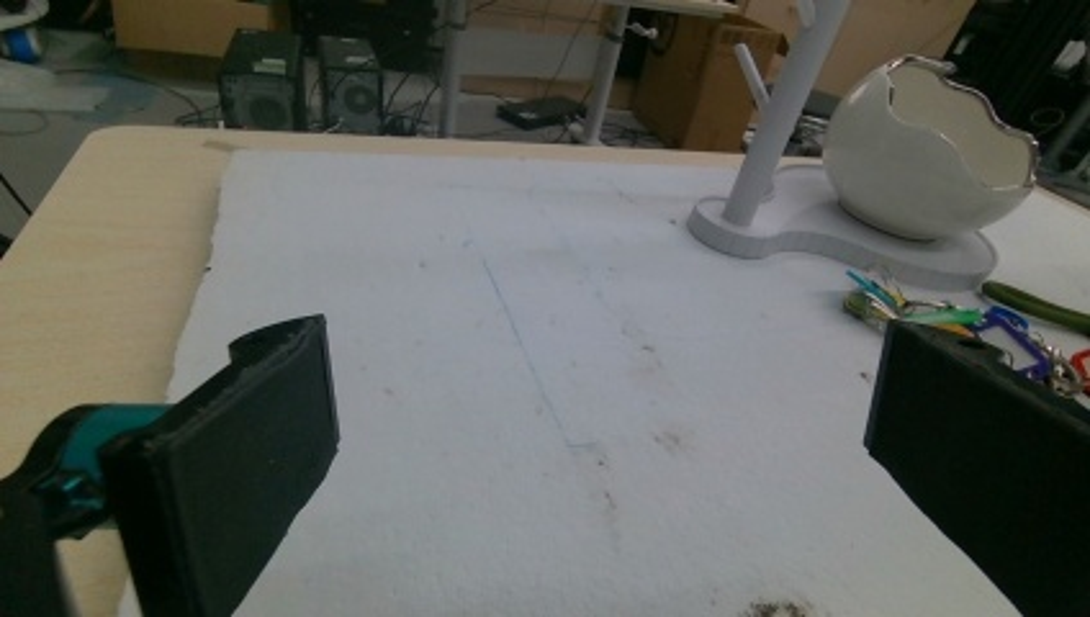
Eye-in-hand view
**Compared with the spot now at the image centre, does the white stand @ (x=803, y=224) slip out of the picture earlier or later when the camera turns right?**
later

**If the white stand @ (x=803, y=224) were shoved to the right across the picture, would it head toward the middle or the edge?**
the edge

